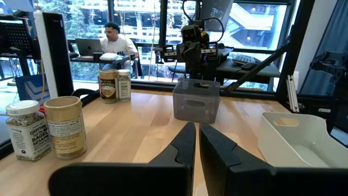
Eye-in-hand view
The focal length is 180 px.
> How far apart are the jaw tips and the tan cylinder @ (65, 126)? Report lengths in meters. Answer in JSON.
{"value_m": 0.292}
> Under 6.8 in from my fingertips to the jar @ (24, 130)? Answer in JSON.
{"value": false}
